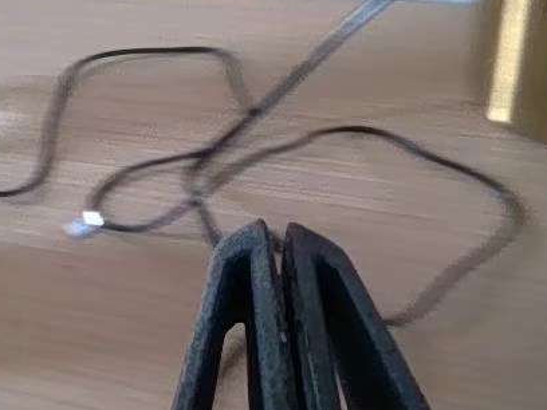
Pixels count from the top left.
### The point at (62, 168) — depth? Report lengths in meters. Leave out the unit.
0.486

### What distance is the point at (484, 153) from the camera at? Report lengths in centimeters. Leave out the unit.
45.1

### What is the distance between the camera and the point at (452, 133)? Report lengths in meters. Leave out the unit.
0.463

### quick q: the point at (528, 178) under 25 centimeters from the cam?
no

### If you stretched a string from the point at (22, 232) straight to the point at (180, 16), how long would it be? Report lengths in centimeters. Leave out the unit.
18.1

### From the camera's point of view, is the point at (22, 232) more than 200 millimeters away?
yes

